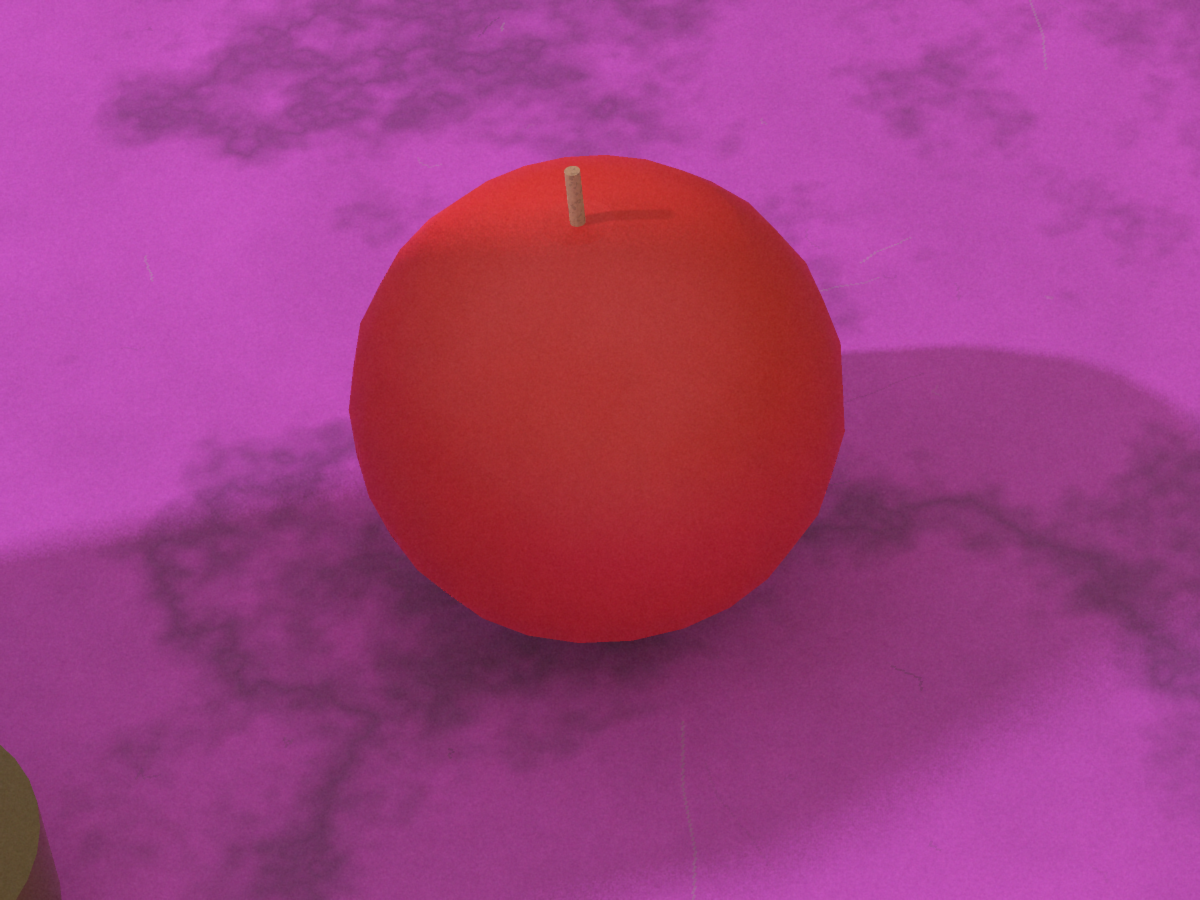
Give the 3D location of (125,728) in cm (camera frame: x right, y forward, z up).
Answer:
(-7.9, 60.1, -4.6)

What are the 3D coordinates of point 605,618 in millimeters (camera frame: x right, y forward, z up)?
(1, 575, -27)

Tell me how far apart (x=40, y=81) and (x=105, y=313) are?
78 millimetres

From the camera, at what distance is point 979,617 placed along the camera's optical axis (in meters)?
0.603

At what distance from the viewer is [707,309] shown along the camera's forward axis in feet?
1.842

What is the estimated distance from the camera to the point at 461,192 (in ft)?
2.294

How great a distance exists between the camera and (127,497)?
2.108ft

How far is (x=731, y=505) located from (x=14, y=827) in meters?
0.122

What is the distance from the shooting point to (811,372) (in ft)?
1.879

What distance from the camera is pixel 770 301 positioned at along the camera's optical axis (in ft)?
1.869

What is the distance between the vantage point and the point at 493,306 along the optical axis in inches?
22.13

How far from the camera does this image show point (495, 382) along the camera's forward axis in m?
0.558

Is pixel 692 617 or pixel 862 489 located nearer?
pixel 692 617

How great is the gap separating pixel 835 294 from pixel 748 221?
8.9cm

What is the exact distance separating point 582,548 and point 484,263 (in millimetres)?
47

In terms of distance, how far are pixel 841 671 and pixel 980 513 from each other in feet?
0.144

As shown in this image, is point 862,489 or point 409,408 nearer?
point 409,408

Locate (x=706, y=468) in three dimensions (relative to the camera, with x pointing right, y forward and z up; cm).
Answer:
(1.6, 56.0, -0.3)

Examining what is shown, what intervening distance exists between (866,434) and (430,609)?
8.5 centimetres

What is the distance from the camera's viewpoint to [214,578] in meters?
0.625
